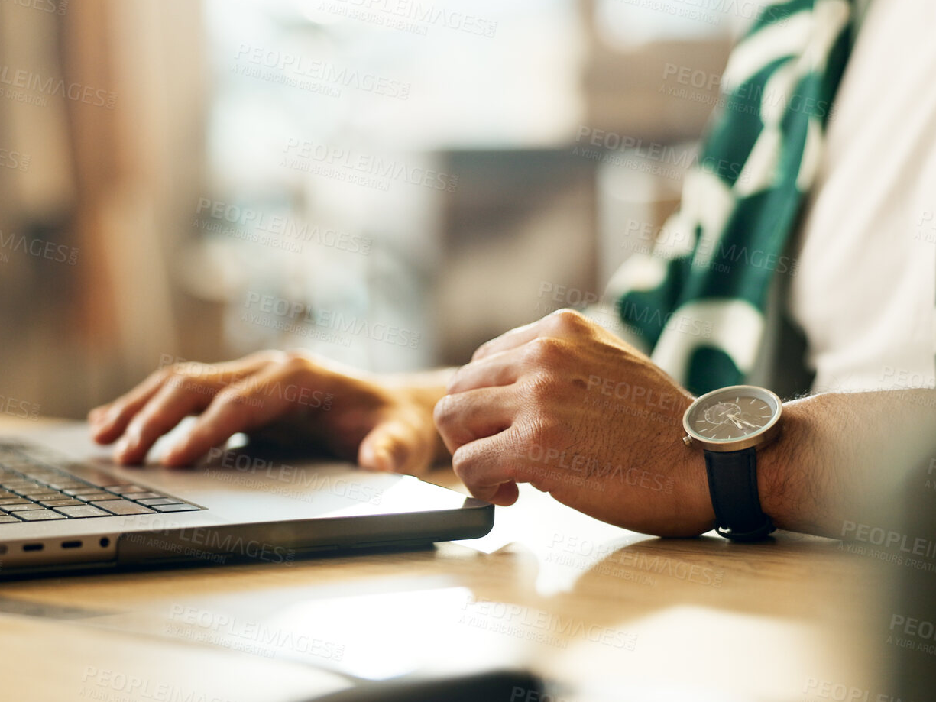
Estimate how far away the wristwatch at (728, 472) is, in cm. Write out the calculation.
Endpoints: (737, 384), (729, 539)
Real size ≈ 9.2 cm
Size in the image = sqrt((737 - 729)^2 + (539 - 384)^2) = 155 px
Focal length ≈ 1090 px
Distance from the camera = focal length * real size / size in the image = 1090 * 9.2 / 155 = 64.7 cm
